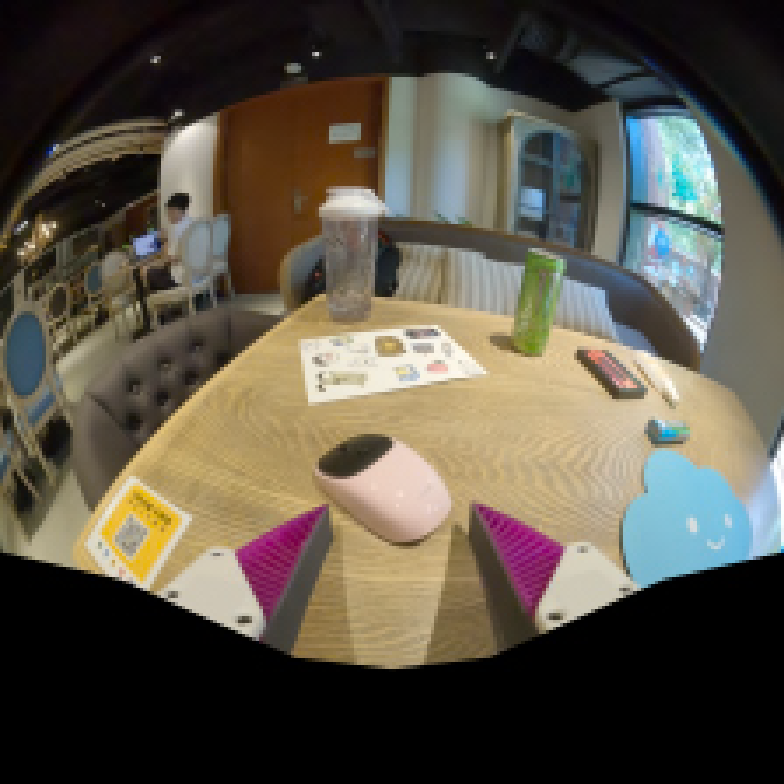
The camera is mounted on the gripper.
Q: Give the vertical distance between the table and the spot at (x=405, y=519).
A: 0.021 metres
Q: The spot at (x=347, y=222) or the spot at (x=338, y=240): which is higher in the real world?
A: the spot at (x=347, y=222)
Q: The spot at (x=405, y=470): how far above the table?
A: 0.033 metres
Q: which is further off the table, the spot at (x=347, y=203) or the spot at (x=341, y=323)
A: the spot at (x=347, y=203)
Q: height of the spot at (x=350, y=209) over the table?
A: 0.185 metres
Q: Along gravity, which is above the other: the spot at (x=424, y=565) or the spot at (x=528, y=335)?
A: the spot at (x=528, y=335)
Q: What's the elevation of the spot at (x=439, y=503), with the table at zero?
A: 0.020 metres
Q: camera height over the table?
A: 0.196 metres
